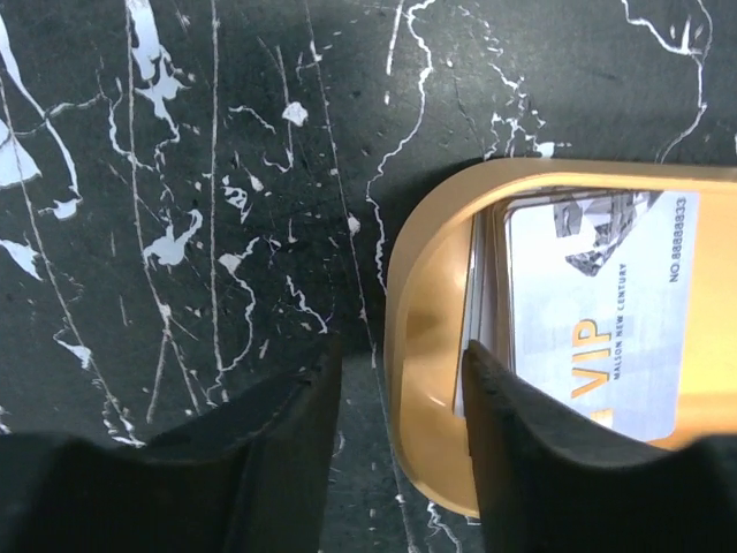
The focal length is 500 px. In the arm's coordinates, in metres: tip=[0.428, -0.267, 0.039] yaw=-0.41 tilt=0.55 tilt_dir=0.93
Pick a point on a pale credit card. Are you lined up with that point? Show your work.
Pale credit card: at (600, 247)
Where the gripper would land: (392, 316)
Gap right in the picture: about 0.055 m
Gap up in the picture: about 0.029 m
Picture right, in the arm's axes = (cos(yaw), sin(yaw)) = (cos(-0.41), sin(-0.41)) = (0.917, -0.399)
Picture up, in the arm's axes = (-sin(yaw), cos(yaw)) = (0.399, 0.917)
Move = gap right * picture right + gap up * picture up = 0.055 * (0.917, -0.399) + 0.029 * (0.399, 0.917) = (0.062, 0.005) m
Target = tip + move = (0.428, -0.267) + (0.062, 0.005) = (0.490, -0.262) m
Length of the move = sqrt(0.062^2 + 0.005^2) = 0.062 m
Lined up (within 0.02 m)? 0.062 >= 0.02, so no
